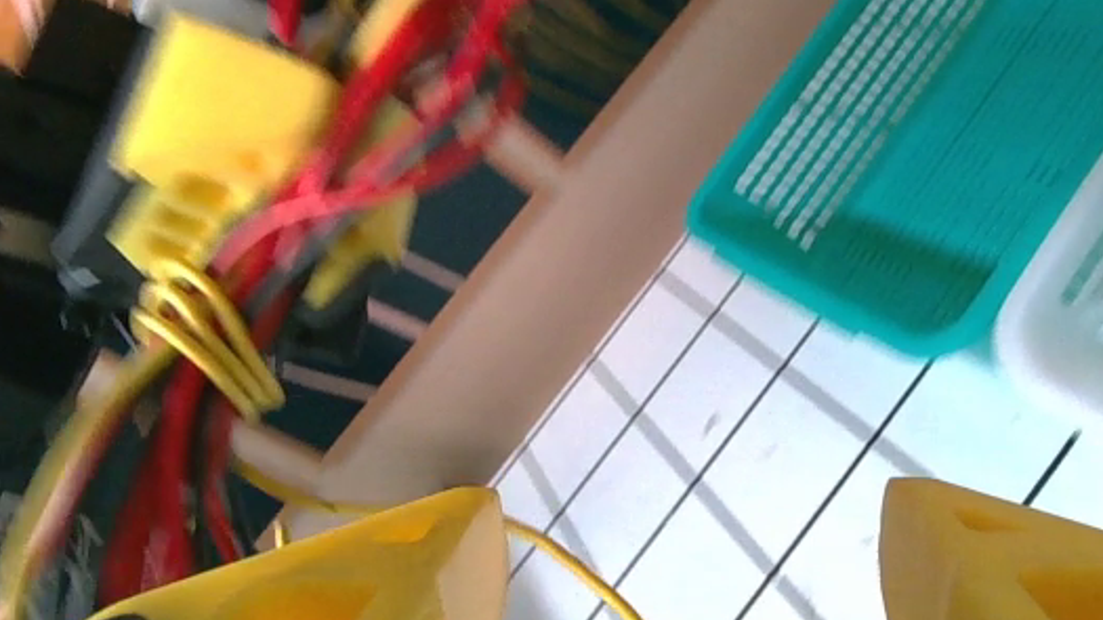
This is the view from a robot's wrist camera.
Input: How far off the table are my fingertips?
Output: 0.346 m
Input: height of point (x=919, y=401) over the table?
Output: 0.000 m
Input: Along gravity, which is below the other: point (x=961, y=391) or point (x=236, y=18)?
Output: point (x=961, y=391)
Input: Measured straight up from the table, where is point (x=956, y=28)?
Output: 0.019 m
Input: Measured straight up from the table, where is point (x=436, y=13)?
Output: 0.384 m
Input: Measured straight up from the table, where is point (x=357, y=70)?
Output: 0.387 m
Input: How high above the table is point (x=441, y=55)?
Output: 0.378 m
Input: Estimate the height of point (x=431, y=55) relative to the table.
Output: 0.380 m
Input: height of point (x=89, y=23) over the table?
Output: 0.428 m
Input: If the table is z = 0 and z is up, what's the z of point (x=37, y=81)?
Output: 0.429 m
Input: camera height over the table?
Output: 0.415 m
